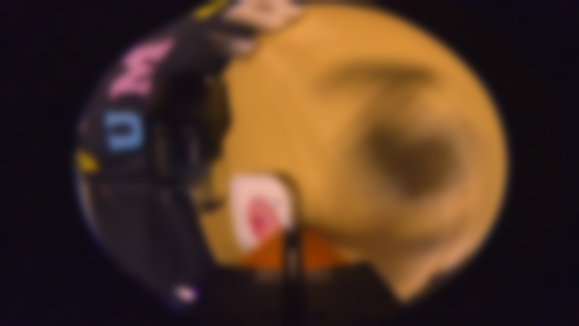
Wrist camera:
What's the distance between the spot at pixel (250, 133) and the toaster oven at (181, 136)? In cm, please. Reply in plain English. Somewhere around 15.7 centimetres.
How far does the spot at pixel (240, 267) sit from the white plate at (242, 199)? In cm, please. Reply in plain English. My estimate is 18.5 centimetres.
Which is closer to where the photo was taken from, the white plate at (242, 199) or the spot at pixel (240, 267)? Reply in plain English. Going with the spot at pixel (240, 267).
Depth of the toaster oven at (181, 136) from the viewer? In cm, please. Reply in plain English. 22.7 centimetres, roughly.
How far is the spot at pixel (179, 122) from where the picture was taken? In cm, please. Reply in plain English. Maybe 19.8 centimetres.
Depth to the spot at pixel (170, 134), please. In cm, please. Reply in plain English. The depth is 20.4 centimetres.
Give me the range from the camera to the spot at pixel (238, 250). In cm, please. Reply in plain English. The spot at pixel (238, 250) sits about 32.0 centimetres away.
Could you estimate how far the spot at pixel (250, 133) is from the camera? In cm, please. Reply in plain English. Somewhere near 22.5 centimetres.
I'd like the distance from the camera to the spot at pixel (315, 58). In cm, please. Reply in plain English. It's roughly 12.8 centimetres from the lens.
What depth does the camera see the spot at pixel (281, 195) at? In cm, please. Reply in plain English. Approximately 17.1 centimetres.
